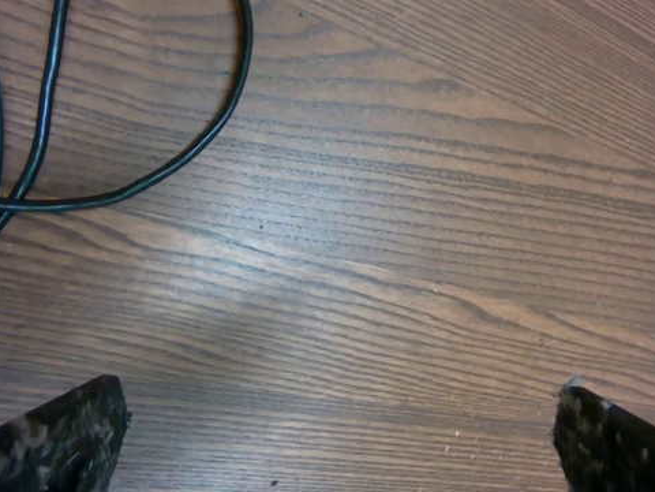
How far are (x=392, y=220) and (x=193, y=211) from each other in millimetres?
105

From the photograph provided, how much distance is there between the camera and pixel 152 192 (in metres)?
0.204

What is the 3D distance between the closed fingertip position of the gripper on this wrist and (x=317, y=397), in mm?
143

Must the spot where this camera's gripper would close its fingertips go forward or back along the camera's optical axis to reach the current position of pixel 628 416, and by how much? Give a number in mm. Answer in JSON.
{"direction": "back", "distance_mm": 21}

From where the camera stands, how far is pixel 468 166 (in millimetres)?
263

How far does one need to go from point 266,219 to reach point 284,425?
0.343ft

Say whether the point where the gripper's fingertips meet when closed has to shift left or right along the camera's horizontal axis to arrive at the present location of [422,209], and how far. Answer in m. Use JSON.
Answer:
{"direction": "right", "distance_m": 0.051}

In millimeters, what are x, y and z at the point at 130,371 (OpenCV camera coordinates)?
(-88, 56, 201)

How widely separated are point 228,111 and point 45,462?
0.169 meters

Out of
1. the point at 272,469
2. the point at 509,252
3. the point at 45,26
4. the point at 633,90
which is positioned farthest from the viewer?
the point at 633,90

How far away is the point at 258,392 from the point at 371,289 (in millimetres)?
79

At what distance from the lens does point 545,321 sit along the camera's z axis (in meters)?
0.284

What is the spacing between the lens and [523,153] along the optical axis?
0.911ft

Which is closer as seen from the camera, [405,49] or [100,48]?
[100,48]

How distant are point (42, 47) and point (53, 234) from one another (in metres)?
0.078

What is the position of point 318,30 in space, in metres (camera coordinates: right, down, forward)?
(-0.004, -0.112, 0.231)

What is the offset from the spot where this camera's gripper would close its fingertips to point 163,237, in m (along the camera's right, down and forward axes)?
(-0.078, -0.038, 0.110)

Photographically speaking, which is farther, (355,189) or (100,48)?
(355,189)

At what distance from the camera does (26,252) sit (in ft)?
0.616

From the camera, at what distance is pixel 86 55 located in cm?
19.5

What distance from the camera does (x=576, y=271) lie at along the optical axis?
29.4 centimetres

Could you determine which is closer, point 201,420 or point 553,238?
point 201,420

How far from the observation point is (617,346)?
12.10 inches

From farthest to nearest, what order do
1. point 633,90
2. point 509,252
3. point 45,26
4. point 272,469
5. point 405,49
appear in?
point 633,90, point 509,252, point 405,49, point 272,469, point 45,26

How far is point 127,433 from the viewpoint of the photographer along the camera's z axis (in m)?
0.201

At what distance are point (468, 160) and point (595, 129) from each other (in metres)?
0.113

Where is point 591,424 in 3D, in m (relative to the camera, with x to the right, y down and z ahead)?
(0.049, 0.033, 0.079)
